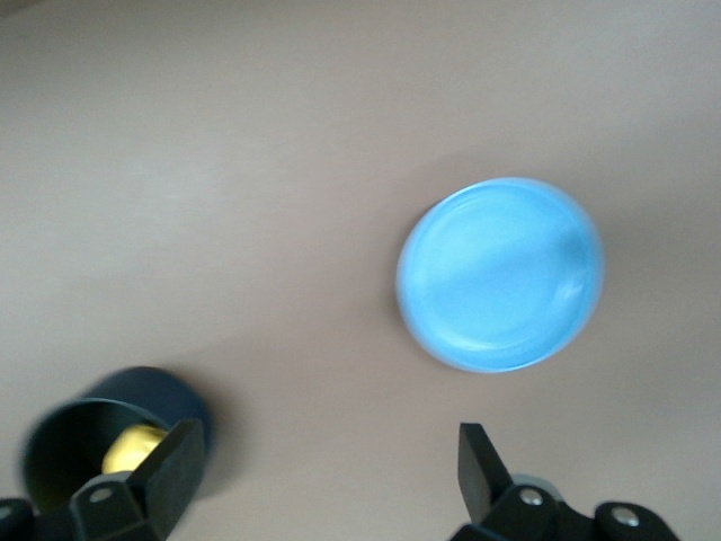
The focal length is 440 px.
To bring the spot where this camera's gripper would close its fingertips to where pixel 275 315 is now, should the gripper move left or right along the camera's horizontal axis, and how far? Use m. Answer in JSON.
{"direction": "left", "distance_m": 0.085}

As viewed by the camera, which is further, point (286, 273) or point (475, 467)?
point (286, 273)

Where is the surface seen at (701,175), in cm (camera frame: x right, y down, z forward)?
(34.5, -9.9, 44.1)

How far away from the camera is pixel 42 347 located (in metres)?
0.489

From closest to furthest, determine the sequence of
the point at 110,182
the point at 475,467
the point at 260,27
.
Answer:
1. the point at 475,467
2. the point at 260,27
3. the point at 110,182

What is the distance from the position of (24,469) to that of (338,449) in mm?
308

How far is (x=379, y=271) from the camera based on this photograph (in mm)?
465

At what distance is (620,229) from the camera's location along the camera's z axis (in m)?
0.452

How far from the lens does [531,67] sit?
425mm

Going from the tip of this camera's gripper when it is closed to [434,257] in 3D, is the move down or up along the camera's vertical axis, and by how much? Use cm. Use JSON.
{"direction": "up", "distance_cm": 7.5}

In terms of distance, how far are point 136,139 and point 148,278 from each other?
147mm

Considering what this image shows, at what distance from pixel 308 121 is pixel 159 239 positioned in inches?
7.94

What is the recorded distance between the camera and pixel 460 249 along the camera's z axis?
454mm

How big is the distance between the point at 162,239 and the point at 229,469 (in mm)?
278

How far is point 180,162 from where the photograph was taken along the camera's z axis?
0.448m

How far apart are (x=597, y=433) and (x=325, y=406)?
312mm

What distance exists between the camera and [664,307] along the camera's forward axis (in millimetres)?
465

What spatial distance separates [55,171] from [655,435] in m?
0.717

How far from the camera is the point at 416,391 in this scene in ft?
1.603

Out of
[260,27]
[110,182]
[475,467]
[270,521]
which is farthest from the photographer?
[270,521]

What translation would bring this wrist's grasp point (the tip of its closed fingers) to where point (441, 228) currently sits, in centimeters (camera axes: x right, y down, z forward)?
(9.0, -10.5, 28.4)

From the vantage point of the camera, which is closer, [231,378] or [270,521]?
[231,378]

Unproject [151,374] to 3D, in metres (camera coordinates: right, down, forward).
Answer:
(-0.234, 0.113, 0.478)

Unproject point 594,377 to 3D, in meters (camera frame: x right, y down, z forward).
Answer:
(0.256, 0.116, 0.481)

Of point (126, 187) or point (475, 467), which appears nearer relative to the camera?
point (475, 467)

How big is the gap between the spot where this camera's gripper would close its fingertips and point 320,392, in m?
0.339

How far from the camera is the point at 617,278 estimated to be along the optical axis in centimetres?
46.1
